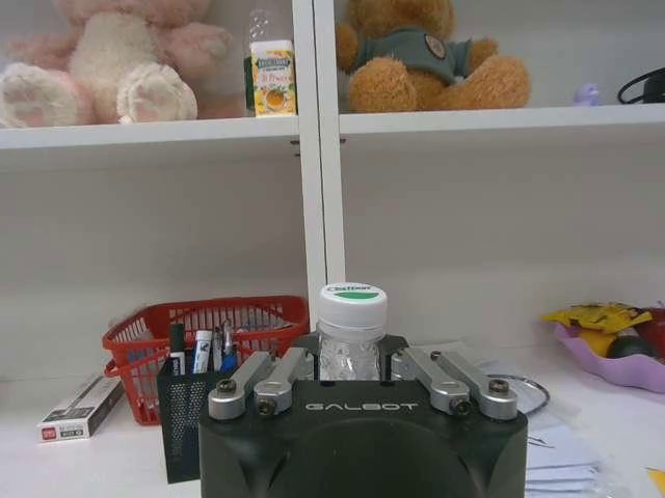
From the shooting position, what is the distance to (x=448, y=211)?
25.30 inches

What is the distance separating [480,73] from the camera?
1.434 ft

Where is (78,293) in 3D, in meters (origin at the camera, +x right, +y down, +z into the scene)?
(-0.388, 0.063, 0.632)

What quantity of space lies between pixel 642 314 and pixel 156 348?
0.653 meters

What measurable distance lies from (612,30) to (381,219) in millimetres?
457

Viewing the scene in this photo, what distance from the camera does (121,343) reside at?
46.2 cm

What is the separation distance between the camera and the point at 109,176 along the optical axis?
0.610 metres

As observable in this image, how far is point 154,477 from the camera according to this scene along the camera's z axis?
0.404 meters

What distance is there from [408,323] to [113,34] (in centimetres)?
56.6

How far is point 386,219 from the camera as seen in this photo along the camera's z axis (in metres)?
0.640

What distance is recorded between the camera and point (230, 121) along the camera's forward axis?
0.379 metres

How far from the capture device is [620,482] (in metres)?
0.364

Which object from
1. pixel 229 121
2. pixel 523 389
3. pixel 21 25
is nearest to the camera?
pixel 229 121

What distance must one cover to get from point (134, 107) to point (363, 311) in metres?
0.344

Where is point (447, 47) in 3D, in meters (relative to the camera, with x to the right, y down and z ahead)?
(0.152, -0.260, 0.509)

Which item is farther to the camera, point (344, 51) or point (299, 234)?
point (299, 234)

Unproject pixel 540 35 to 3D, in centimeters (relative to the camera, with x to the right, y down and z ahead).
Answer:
(32.6, -33.2, 61.5)

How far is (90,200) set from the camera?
61.3 cm

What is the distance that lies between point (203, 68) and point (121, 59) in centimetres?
8.9

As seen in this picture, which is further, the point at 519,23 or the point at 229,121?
the point at 519,23

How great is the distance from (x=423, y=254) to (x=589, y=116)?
0.308 metres

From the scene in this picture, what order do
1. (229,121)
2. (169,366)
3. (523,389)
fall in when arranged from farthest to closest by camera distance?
(523,389) → (169,366) → (229,121)

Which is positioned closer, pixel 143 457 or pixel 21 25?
pixel 143 457
